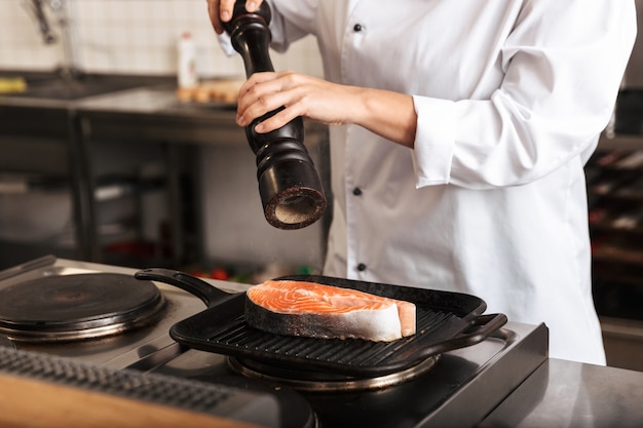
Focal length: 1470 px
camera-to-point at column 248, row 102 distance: 1.71 m
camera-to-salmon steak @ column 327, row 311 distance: 1.55 m
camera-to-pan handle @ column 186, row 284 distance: 1.72 m
